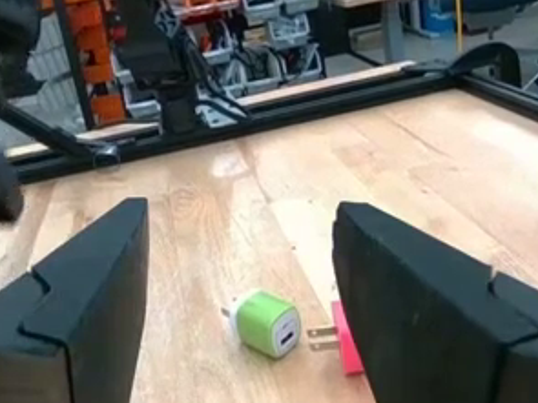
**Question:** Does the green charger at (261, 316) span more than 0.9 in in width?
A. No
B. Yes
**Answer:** B

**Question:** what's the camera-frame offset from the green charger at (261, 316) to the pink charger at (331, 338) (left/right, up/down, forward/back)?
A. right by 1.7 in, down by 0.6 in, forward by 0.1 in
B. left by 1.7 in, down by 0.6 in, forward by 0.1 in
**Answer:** A

